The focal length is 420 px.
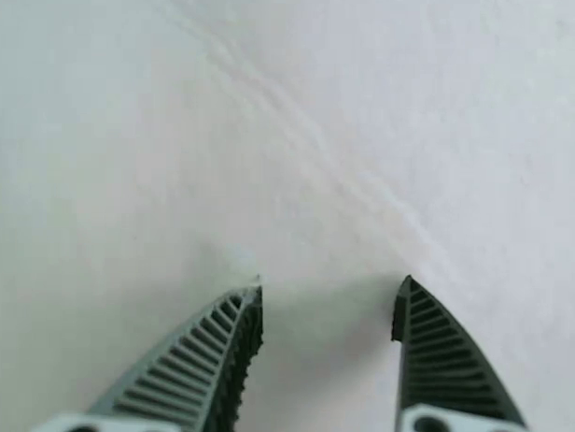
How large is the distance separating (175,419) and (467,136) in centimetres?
11.6

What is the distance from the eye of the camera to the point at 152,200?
0.477 feet

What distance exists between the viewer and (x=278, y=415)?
14.3cm

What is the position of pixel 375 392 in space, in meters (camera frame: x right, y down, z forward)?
(0.029, 0.059, 0.140)

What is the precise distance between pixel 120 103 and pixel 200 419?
0.108 meters

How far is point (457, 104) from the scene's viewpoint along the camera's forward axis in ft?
0.447

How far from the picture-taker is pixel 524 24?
0.134 m

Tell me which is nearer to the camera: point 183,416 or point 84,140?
point 183,416

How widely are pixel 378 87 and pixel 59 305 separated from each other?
132 mm

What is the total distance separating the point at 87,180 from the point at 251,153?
0.190ft

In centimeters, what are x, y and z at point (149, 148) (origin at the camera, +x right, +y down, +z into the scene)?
(-4.7, -2.3, 14.5)

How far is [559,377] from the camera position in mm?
133

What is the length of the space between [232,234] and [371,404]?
7.3 cm

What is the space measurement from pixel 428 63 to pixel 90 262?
132 mm

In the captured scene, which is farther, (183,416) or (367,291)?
(367,291)

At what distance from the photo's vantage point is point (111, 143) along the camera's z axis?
0.146 metres

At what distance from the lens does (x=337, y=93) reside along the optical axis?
140mm

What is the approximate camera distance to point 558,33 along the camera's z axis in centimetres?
13.3

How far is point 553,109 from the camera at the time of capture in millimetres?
133

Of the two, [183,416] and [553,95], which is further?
[553,95]

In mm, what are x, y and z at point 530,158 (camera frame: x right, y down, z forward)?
(77, -18, 134)
